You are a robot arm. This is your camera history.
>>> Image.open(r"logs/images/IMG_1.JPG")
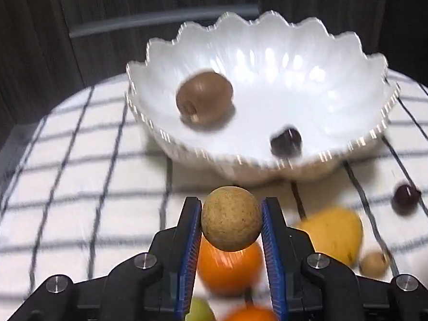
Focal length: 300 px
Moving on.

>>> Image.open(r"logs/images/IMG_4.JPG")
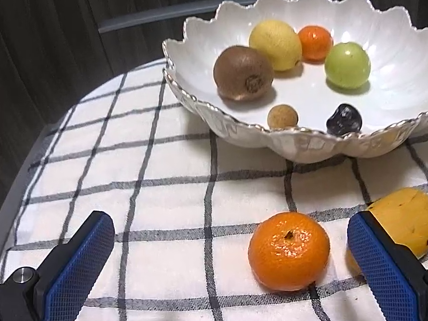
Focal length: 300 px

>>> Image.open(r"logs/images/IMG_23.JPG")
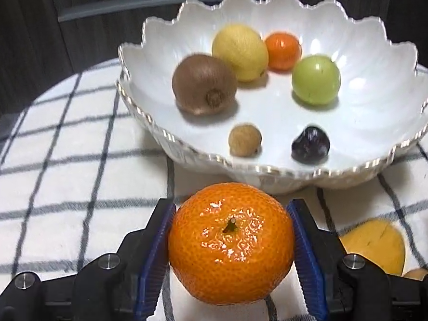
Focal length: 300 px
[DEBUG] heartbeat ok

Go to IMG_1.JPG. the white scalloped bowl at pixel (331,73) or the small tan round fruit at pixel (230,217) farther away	the white scalloped bowl
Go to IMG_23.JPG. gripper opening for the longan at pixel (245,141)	25 millimetres
